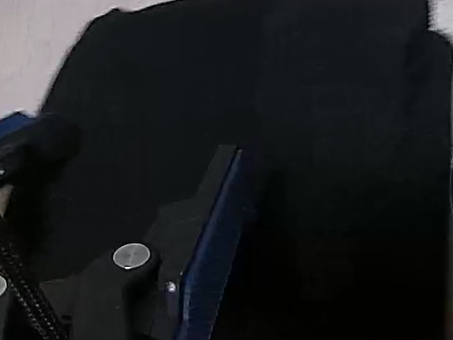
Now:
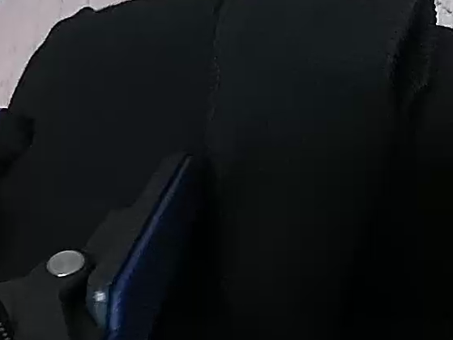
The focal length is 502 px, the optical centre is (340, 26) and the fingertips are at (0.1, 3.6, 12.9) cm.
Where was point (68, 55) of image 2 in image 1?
[103, 52]
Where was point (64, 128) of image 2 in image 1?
[102, 124]
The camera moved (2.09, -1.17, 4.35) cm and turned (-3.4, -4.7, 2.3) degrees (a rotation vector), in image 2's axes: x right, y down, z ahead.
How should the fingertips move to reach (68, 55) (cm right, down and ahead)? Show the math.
Match in image 1: (103, 52)
Lens distortion: too large to triangulate
Depth by eye ~ 17.7 cm
Right of the camera ~ -10.7 cm
Down from the camera ~ 1.1 cm
Offset = (right, down, depth) - fingertips = (-10.7, 1.1, 17.7) - (0.1, 3.6, 12.9) = (-10.8, -2.5, 4.8) cm
Between the fingers? no
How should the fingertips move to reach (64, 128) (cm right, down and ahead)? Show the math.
Match in image 1: (102, 124)
Lens distortion: too large to triangulate
Depth by eye ~ 15.2 cm
Right of the camera ~ -9.5 cm
Down from the camera ~ 3.5 cm
Offset = (right, down, depth) - fingertips = (-9.5, 3.5, 15.2) - (0.1, 3.6, 12.9) = (-9.6, -0.1, 2.3) cm
Between the fingers? no
